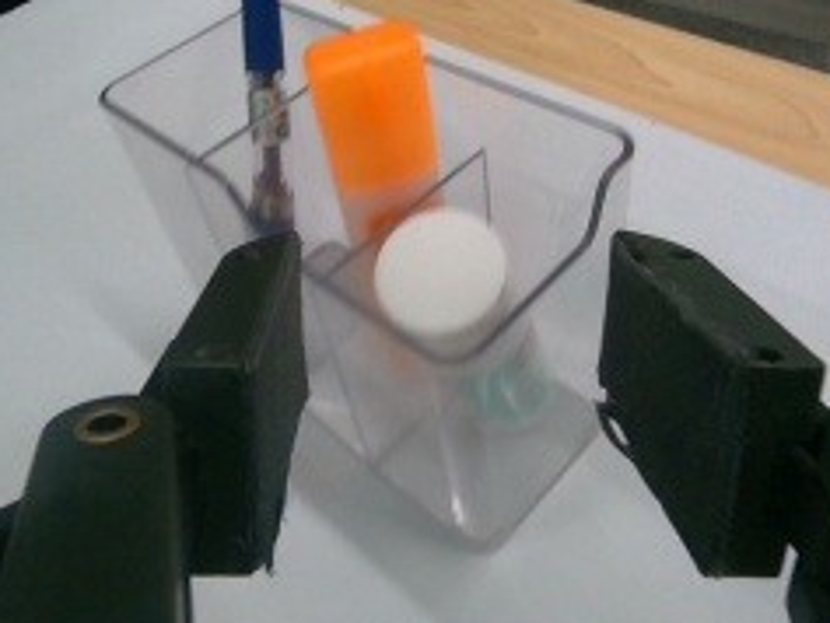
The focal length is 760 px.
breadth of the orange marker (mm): 25
